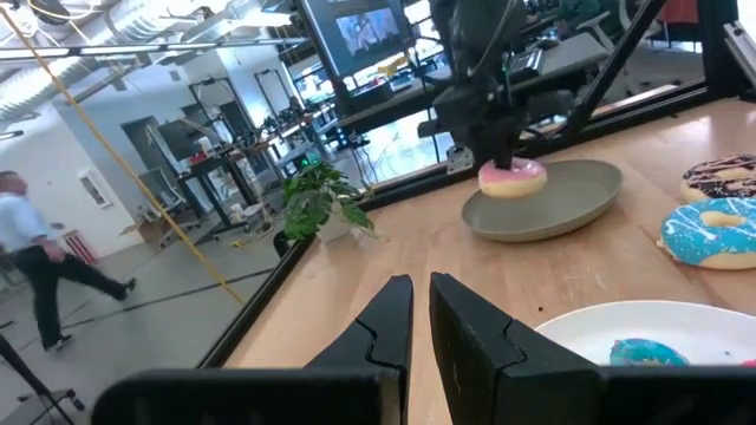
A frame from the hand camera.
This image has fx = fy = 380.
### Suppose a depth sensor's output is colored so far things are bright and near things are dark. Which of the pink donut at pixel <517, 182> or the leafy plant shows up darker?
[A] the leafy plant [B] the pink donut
B

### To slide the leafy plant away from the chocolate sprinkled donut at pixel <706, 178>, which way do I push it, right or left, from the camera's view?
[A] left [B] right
A

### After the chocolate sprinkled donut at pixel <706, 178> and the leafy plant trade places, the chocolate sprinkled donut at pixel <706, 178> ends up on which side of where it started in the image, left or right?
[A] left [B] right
A

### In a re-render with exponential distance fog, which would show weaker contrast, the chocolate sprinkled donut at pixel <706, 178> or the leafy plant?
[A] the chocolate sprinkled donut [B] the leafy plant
B

